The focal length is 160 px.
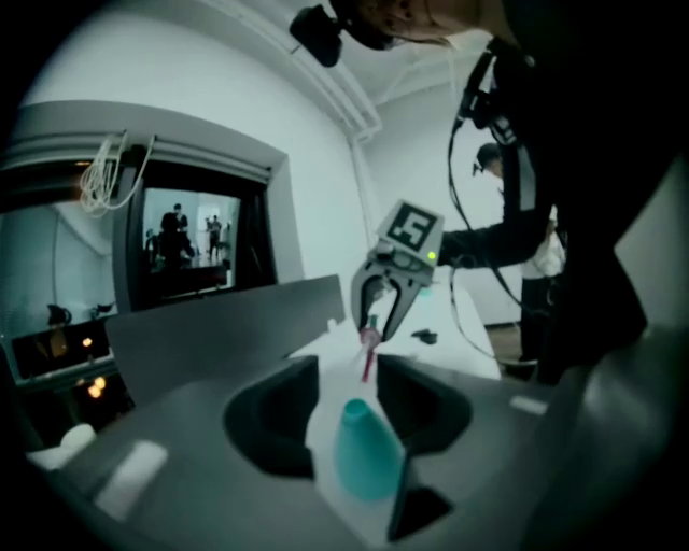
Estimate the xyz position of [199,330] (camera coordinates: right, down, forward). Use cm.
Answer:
(-34.9, 13.2, 29.7)

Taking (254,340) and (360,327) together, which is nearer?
(360,327)

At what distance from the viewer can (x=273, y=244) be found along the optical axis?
0.95 metres

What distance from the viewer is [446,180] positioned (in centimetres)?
144.5

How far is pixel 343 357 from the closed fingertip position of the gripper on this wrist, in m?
0.41

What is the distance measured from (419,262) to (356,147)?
86.53 inches

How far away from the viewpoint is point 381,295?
48.10 inches

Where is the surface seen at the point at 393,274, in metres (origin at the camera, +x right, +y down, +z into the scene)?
(0.069, -0.001, 0.231)

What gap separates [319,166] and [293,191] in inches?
17.89

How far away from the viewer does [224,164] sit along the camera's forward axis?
2.142 feet

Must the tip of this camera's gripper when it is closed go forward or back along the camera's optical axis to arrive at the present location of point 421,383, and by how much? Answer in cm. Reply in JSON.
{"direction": "back", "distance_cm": 5.5}

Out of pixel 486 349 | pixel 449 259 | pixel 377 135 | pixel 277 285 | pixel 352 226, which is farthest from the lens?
pixel 377 135

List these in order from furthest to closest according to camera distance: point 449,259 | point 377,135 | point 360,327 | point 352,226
point 377,135, point 352,226, point 449,259, point 360,327

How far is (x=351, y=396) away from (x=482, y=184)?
2063 millimetres

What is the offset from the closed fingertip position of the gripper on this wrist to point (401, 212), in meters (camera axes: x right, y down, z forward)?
(0.065, -0.137, 0.090)

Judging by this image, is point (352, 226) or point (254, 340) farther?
point (352, 226)

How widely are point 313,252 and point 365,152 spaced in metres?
1.87

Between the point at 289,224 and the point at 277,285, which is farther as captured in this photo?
the point at 289,224

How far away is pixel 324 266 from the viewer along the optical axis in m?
0.99

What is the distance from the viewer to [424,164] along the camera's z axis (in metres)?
1.53

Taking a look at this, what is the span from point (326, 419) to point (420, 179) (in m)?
2.12

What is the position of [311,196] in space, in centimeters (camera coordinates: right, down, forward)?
(-22.3, -51.7, 97.5)

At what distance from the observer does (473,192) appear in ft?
4.28

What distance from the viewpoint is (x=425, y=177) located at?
155.5 cm

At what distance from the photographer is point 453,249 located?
0.26 meters

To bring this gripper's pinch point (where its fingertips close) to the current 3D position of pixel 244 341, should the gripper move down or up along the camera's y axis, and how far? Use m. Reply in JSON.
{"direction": "down", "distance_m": 0.130}

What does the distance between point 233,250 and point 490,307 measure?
8.092 feet
